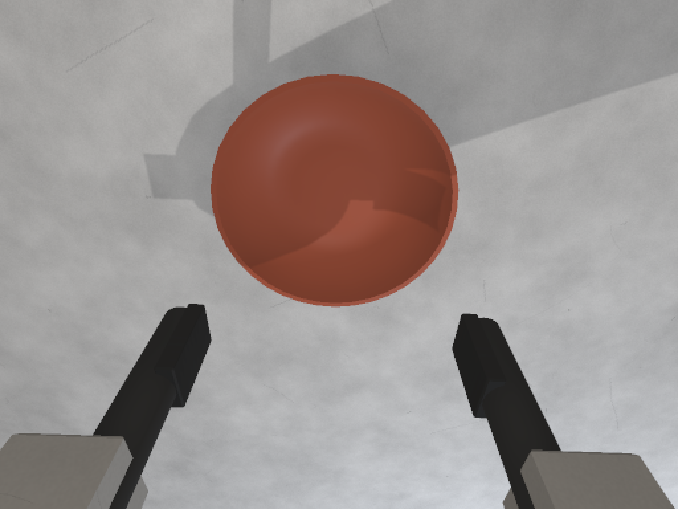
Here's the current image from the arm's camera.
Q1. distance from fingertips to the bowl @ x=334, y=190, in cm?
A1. 11.7 cm

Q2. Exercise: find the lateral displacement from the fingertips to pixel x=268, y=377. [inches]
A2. left by 2.3 in

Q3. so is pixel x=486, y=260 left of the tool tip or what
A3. no

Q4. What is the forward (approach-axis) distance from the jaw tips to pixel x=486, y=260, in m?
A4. 0.119 m

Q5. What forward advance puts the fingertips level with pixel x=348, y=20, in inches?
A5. 4.9 in

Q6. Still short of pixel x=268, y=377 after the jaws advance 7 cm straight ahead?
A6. yes

